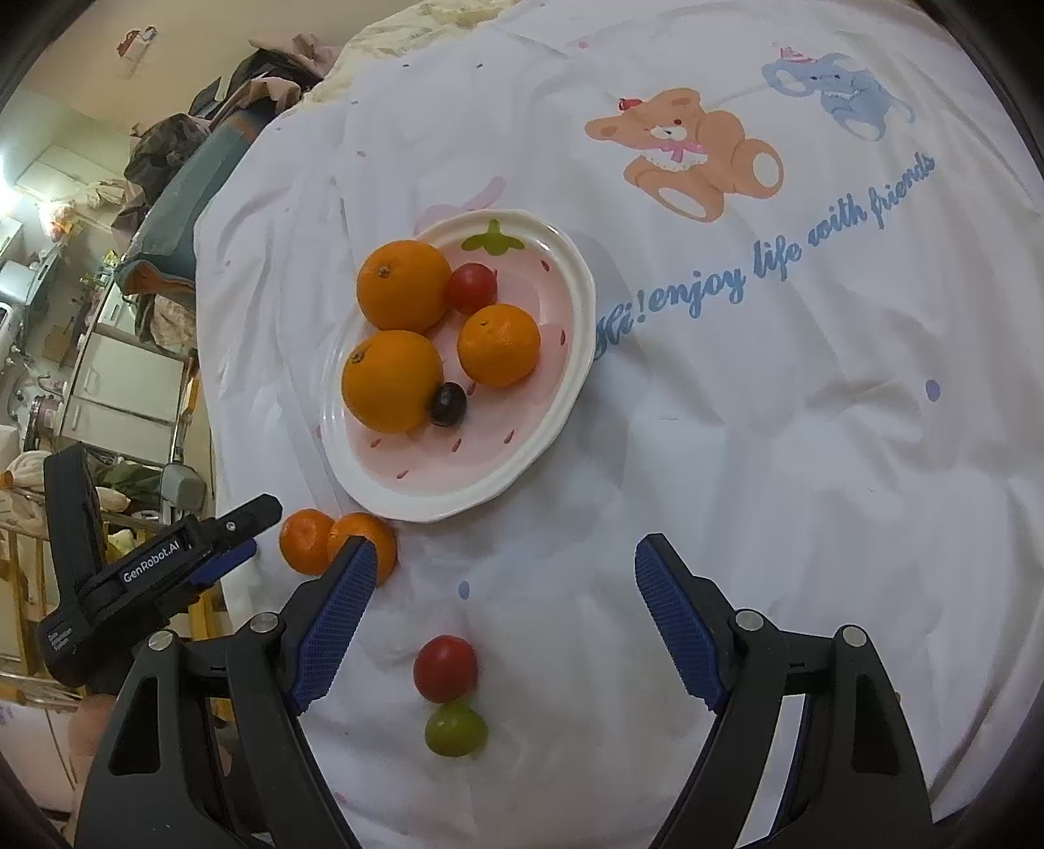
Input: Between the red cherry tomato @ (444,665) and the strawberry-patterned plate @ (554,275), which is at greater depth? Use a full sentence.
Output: Comparing how far the red cherry tomato @ (444,665) and the strawberry-patterned plate @ (554,275) are from the camera, the farther is the strawberry-patterned plate.
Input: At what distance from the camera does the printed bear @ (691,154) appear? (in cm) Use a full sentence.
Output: The camera sees the printed bear @ (691,154) at a depth of 18.4 cm.
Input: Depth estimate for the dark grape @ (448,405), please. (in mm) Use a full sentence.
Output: The camera is separated from the dark grape @ (448,405) by 218 mm.
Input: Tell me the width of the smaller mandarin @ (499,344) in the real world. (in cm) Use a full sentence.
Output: Edge to edge, the smaller mandarin @ (499,344) spans 4.4 cm.
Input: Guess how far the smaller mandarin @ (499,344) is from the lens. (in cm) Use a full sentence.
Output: The smaller mandarin @ (499,344) lies at roughly 19.4 cm from the camera.
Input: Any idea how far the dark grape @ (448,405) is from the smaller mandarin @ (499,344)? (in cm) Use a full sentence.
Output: The smaller mandarin @ (499,344) lies at a distance from the dark grape @ (448,405) of about 4.6 cm.
